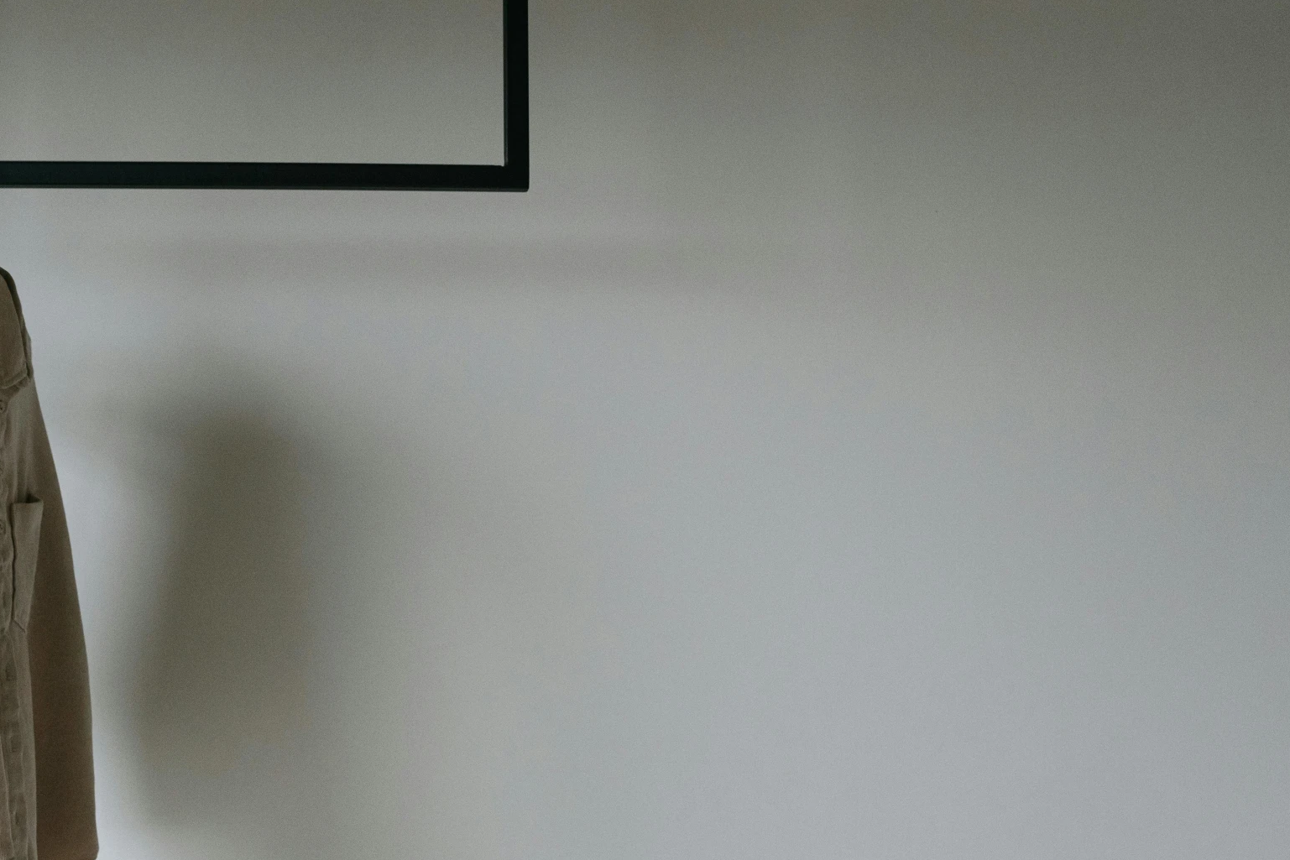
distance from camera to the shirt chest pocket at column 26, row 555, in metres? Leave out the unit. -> 1.40
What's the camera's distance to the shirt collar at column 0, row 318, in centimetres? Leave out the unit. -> 135
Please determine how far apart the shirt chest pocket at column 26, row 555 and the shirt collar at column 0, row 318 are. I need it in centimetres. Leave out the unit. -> 24
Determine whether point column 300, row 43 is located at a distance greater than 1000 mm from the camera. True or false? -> True.
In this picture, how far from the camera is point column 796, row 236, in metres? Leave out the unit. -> 1.66
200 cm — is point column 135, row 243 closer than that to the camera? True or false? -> True.
